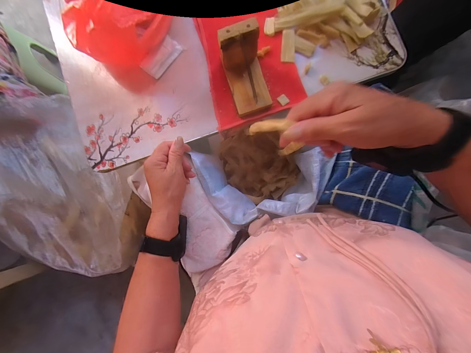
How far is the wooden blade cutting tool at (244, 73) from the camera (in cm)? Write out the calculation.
Edge pixels: (236, 23), (253, 114)
Physical size across the view ~ 14.8 cm
Size in the image = sqrt((253 - 236)**2 + (114 - 23)**2) = 93 px
Focal length ~ 200 px
Distance from the camera = focal length * physical size / size in the image = 200 * 14.8 / 93 = 31.8 cm
